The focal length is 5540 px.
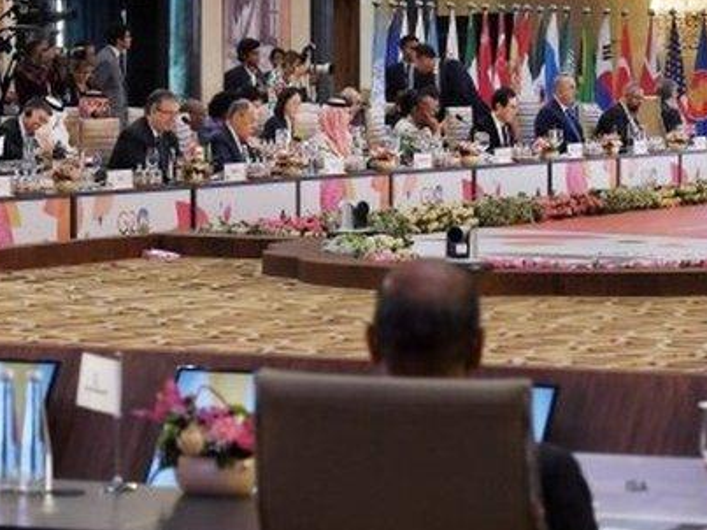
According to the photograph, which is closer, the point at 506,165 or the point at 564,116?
the point at 506,165

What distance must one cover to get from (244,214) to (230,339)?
416 inches

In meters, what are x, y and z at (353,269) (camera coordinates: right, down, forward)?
(0.00, 0.01, 15.96)

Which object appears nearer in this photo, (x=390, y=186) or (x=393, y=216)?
(x=393, y=216)

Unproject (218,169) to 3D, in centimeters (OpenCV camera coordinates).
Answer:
(-58, -41, 2372)

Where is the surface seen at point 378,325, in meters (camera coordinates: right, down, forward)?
(0.03, 0.08, 6.98)

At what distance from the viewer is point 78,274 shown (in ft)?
52.7

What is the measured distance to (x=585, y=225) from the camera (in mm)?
22313

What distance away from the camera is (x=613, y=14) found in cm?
4731

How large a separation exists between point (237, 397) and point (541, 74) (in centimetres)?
2934

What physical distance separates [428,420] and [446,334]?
26 centimetres

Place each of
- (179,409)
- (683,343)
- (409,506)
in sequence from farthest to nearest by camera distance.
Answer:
(683,343)
(179,409)
(409,506)

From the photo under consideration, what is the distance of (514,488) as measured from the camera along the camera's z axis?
21.8 ft

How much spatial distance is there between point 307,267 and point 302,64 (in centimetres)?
2024

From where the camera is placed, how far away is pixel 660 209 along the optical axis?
24996mm

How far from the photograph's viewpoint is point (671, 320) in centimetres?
1367

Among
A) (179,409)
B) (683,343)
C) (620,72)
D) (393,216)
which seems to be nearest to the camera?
(179,409)

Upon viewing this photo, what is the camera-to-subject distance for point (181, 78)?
3891 cm

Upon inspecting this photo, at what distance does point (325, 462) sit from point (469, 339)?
268mm

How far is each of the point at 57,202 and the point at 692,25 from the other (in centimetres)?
2696

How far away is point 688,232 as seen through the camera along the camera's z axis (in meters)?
21.4

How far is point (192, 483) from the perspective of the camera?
28.5 ft

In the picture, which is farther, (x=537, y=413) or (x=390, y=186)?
(x=390, y=186)
